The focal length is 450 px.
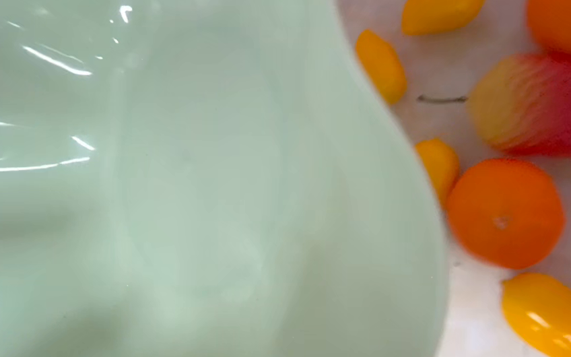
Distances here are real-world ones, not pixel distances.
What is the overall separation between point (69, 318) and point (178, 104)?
0.314 feet

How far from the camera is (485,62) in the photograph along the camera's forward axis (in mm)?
230

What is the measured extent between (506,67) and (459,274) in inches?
3.54

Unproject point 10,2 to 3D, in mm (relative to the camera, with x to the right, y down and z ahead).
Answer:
(-118, -70, 182)

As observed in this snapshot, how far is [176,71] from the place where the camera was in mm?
180

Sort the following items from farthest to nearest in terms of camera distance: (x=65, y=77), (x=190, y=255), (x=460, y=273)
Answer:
(x=460, y=273)
(x=65, y=77)
(x=190, y=255)

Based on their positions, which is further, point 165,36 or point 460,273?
point 460,273

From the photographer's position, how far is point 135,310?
18.3cm

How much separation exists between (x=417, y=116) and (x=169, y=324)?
0.513 ft

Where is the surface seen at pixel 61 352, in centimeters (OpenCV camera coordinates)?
(-9.1, 6.6, 17.5)

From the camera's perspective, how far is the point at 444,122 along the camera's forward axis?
236 mm

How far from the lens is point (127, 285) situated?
189 mm

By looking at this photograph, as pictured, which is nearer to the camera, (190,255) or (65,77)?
(190,255)

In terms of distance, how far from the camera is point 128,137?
7.79 inches

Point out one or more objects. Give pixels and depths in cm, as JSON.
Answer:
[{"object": "strawberry", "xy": [559, 115], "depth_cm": 18.7}]

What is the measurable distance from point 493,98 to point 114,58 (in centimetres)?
16.4

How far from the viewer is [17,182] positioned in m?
0.195

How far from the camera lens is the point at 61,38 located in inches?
7.56
